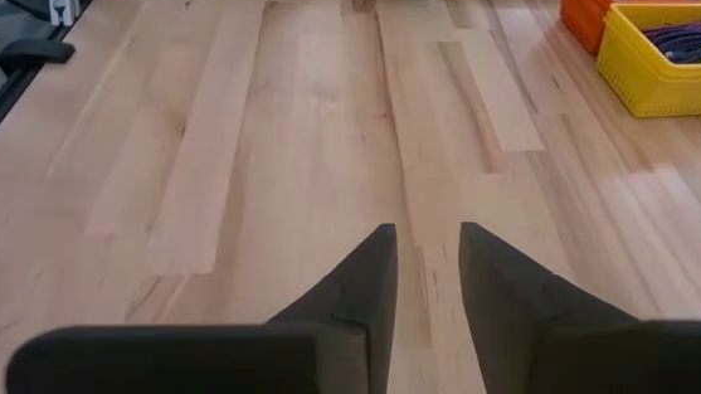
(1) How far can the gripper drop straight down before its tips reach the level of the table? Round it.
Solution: Roughly 6in.
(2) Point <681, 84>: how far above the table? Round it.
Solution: Roughly 2in.
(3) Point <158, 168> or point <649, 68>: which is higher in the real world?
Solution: Point <649, 68>.
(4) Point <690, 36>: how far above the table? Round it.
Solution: Roughly 3in.
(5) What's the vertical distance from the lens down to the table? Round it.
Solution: Roughly 10in.
